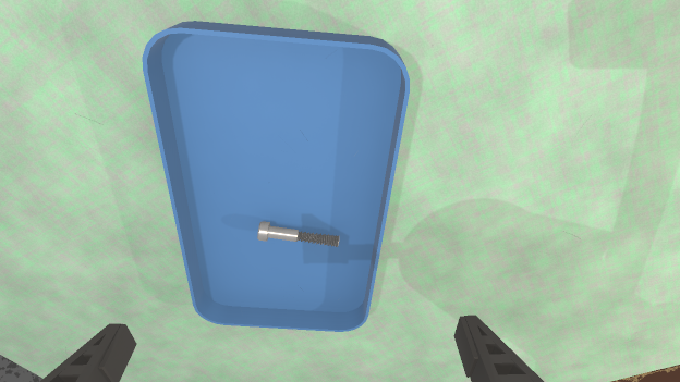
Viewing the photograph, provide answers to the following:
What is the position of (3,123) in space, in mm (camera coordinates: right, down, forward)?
(-191, -39, 211)

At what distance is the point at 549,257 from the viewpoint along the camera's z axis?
261mm

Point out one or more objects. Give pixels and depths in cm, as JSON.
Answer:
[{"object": "tray", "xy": [277, 165], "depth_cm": 22.0}, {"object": "bolt", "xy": [294, 235], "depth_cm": 23.7}]

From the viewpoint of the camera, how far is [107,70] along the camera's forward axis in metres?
0.193

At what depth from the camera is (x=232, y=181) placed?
22.6cm

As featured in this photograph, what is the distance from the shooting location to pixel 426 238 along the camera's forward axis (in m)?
0.254

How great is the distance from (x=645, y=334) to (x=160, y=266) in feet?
1.296

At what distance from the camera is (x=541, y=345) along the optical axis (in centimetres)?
31.8

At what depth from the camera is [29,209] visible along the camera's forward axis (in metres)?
0.244

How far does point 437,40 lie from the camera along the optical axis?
0.600 ft

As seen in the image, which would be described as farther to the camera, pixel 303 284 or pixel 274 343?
pixel 274 343

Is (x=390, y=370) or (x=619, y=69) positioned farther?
(x=390, y=370)

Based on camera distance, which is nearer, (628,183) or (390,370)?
(628,183)

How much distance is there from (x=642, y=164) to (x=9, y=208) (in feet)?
1.314

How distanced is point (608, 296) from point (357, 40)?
0.898ft

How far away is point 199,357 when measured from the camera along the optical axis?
0.334 metres

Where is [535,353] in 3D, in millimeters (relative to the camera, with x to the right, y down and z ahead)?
(172, 143, 324)

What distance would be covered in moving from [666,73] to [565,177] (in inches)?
2.79
